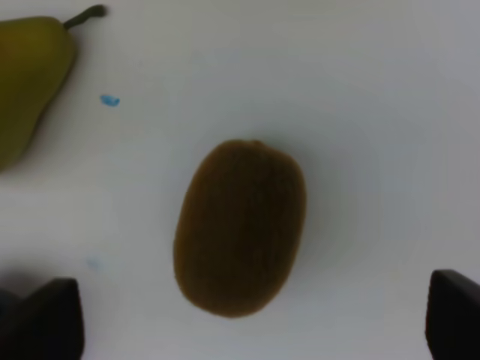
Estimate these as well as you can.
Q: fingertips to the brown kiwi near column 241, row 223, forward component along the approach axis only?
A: Something like 2.8 inches.
